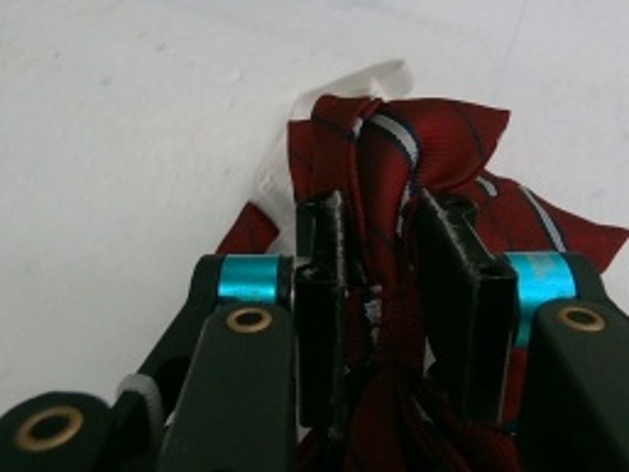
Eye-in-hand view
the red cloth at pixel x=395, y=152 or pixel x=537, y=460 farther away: The red cloth at pixel x=395, y=152
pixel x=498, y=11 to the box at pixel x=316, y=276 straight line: Not found
